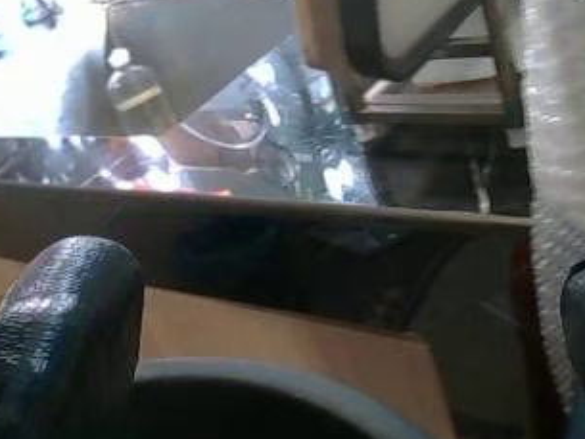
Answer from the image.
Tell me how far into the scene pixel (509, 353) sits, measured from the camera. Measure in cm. Depth: 46.9 centimetres.
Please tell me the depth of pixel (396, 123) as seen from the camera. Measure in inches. Its depth is about 21.7 inches.
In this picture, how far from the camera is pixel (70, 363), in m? Roughly 0.072 metres from the viewpoint.
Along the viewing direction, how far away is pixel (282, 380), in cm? Maybe 23.8 centimetres.
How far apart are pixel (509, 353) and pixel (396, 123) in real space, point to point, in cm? Close to 18.0 centimetres.
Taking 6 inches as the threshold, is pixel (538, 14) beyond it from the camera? Yep.
